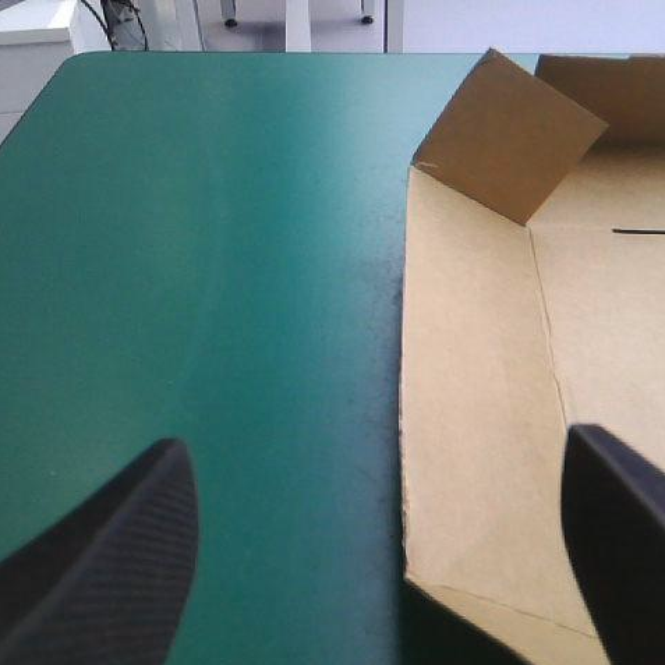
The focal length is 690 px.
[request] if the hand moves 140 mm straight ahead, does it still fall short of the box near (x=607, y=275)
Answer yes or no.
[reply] Yes.
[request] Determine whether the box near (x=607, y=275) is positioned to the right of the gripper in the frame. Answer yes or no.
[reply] Yes.
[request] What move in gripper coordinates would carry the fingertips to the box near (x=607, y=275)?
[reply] 157 mm to the right, 74 mm down, 331 mm forward.
